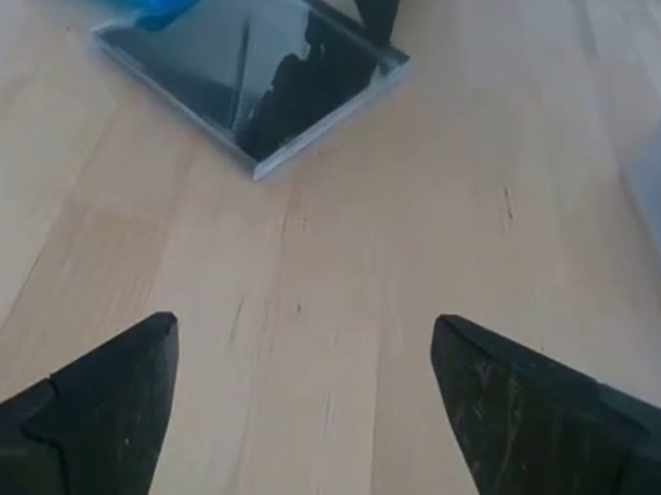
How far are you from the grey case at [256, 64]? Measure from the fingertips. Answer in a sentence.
The Euclidean distance from the gripper fingertips to the grey case at [256, 64] is 23 cm.

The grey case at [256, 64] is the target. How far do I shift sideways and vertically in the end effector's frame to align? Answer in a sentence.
To line the gripper up with the grey case at [256, 64] in its own frame, it should move 1 cm left and 5 cm up.

